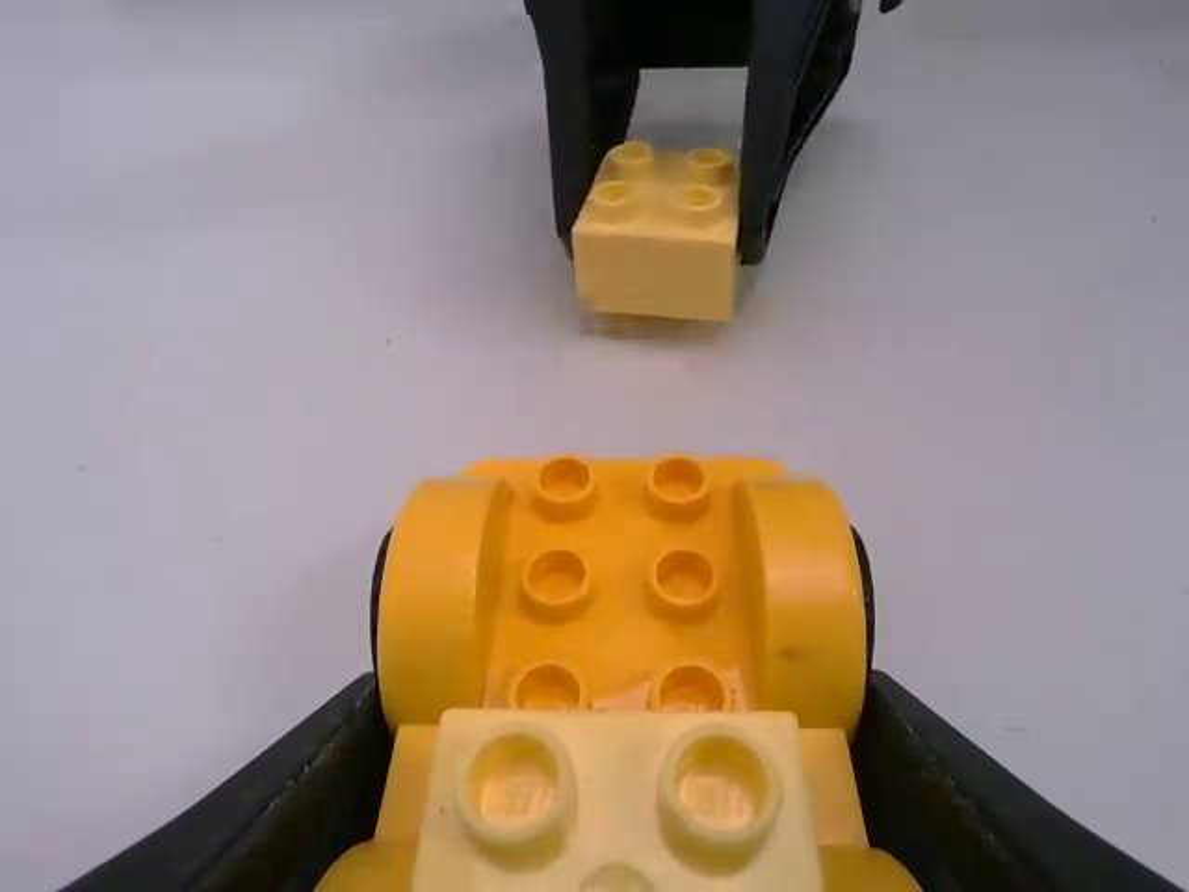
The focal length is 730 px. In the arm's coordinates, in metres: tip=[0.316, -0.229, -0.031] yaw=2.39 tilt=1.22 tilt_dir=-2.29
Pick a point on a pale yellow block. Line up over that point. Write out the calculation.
Pale yellow block: pixel (560, 846)
Going straight down, the gripper lands at: (614, 716)
Offset right in the image ≈ -0.002 m
Offset up in the image ≈ -0.024 m
Image right, in the arm's axes = (cos(yaw), sin(yaw)) = (cos(2.39), sin(2.39)) = (-0.731, 0.683)
Image up, in the arm's axes = (-sin(yaw), cos(yaw)) = (-0.683, -0.731)
Move = offset right × image right + offset up × image up = -0.002 × (-0.731, 0.683) + (-0.024) × (-0.683, -0.731) = (0.018, 0.016) m
Goal = tip + move = (0.316, -0.229) + (0.018, 0.016) = (0.334, -0.213) m
Length of the move = √(0.018² + 0.016²) = 0.024 m
Already lined up (within 0.02 m)? 0.024 ≥ 0.02, so no
